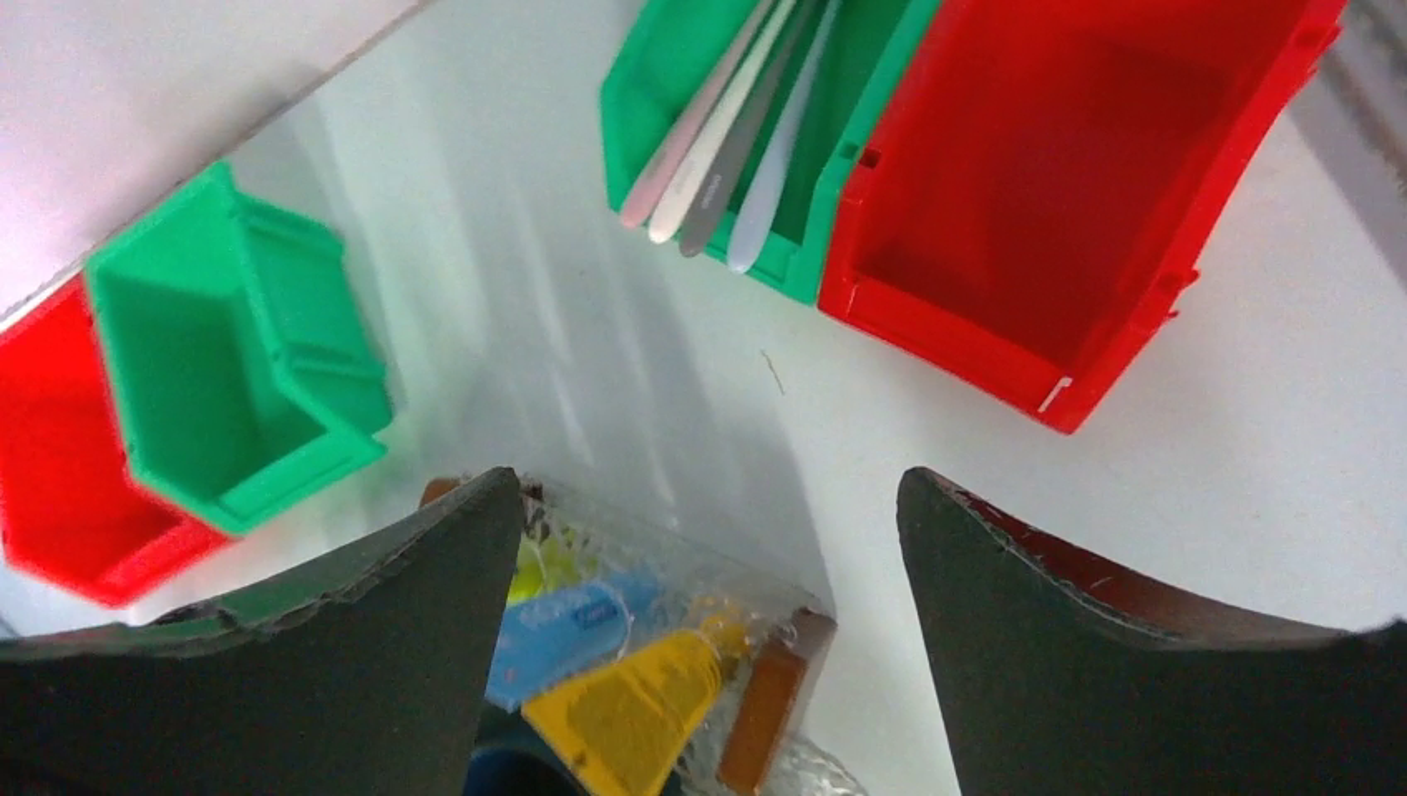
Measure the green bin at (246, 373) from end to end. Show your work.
Physical size: about 18.8 cm
Edges: (179, 191), (287, 507)
Size in pixels = sqrt((287 - 179)^2 + (507 - 191)^2) = 334 px
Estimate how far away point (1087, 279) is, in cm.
31.1
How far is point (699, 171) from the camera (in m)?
0.323
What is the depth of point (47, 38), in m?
0.400
